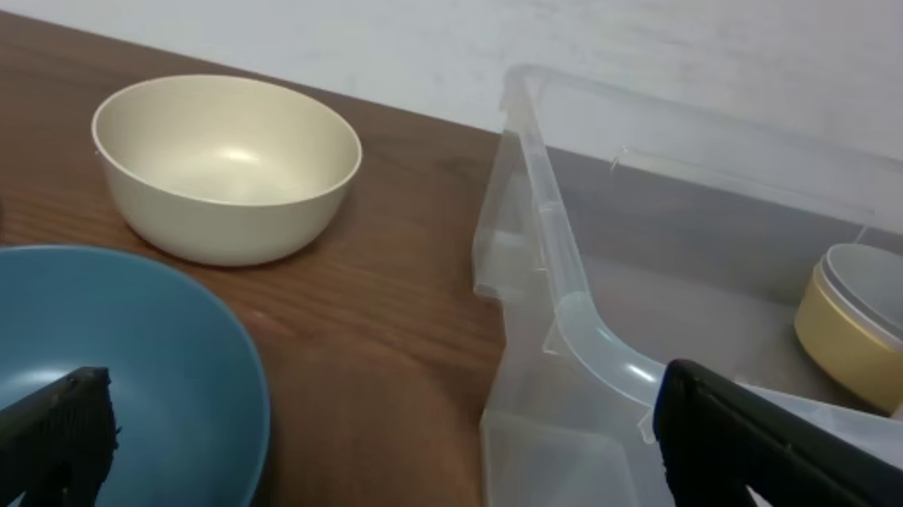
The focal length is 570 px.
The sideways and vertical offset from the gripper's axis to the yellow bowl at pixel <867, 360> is 12.0 inches to the right and 6.9 inches down.
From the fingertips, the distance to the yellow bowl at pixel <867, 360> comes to 15.8 inches.
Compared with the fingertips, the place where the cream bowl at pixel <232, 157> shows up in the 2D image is higher.
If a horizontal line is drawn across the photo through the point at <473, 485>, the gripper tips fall above it.
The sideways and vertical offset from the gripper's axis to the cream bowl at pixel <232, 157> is 4.4 inches to the left and 3.9 inches down.
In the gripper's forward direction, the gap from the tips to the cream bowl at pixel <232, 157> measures 13.5 inches.
